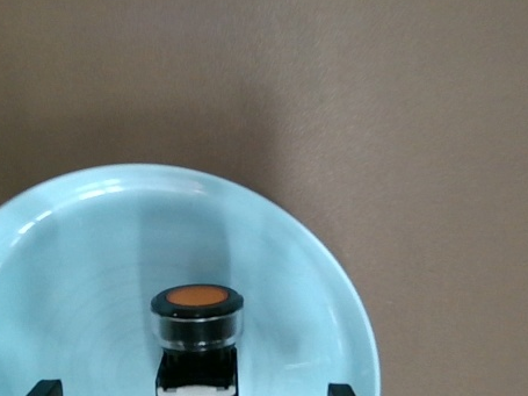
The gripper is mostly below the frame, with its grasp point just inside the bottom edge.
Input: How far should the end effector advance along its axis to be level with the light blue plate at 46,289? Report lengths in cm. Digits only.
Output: 2.6
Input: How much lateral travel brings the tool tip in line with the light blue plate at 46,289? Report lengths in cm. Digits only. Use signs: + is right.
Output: -6.4
